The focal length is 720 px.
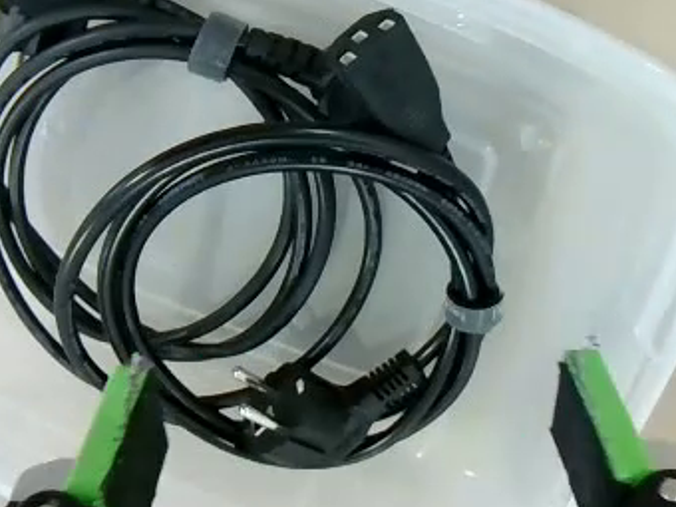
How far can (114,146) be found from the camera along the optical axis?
28.7 centimetres

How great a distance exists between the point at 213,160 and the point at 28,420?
0.136 metres

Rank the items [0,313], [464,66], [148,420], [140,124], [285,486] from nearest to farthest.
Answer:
1. [148,420]
2. [464,66]
3. [140,124]
4. [0,313]
5. [285,486]

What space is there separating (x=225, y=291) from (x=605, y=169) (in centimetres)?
16.2

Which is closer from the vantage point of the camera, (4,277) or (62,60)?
(62,60)

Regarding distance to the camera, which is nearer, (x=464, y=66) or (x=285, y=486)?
(x=464, y=66)

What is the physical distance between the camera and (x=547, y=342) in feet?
0.957

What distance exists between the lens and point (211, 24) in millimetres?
221

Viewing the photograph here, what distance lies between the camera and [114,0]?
0.226 metres

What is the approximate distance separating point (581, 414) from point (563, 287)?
0.549 ft

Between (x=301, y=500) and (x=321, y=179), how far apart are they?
0.560 feet

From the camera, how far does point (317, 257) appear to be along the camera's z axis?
26.4 centimetres

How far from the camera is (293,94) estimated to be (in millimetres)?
236

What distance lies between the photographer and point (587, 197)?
10.59 inches

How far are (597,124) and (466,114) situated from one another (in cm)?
5.1

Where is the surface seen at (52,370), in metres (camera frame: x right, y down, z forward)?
(-0.124, 0.053, 0.297)

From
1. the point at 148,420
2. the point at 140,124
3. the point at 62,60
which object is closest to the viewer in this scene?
the point at 148,420

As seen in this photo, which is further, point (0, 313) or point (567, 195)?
point (0, 313)

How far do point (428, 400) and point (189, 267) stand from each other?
113 millimetres

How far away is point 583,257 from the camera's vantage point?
0.909 feet

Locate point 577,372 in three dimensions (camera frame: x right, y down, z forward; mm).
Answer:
(45, 23, 131)

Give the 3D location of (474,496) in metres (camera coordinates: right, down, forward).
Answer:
(0.063, 0.115, 0.323)

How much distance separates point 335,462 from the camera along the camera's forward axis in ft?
0.896
